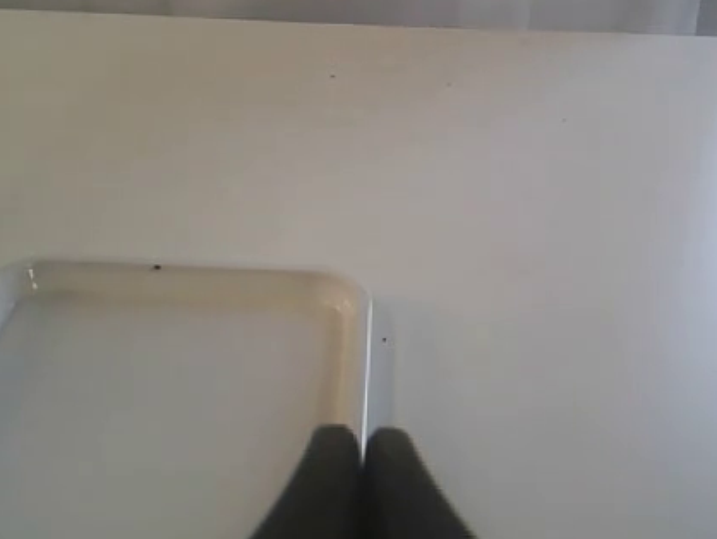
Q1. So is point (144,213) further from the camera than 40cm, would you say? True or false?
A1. True.

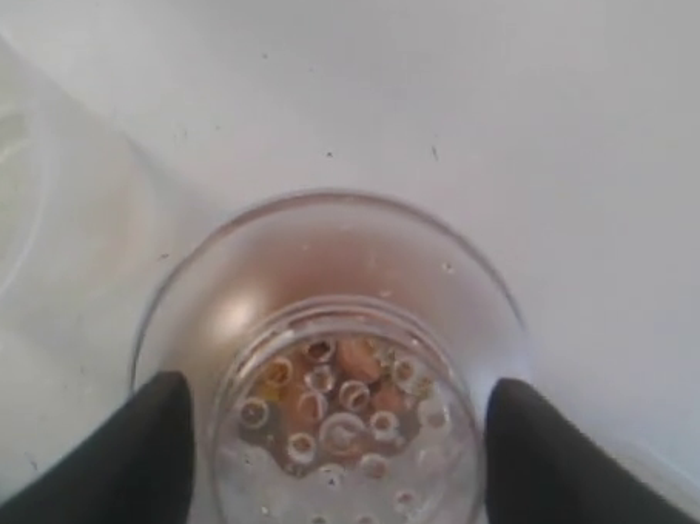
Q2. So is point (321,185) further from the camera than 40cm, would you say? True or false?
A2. False.

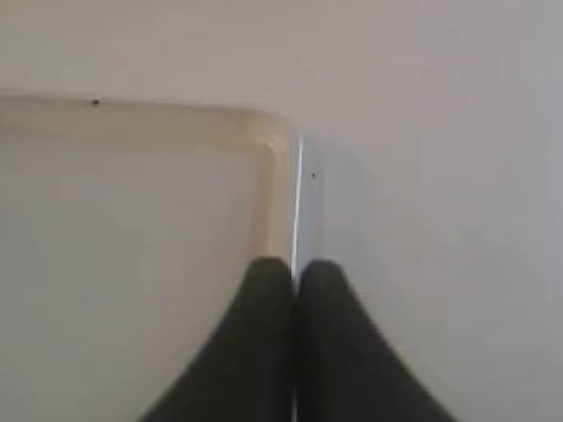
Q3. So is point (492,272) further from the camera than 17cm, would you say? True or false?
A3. True.

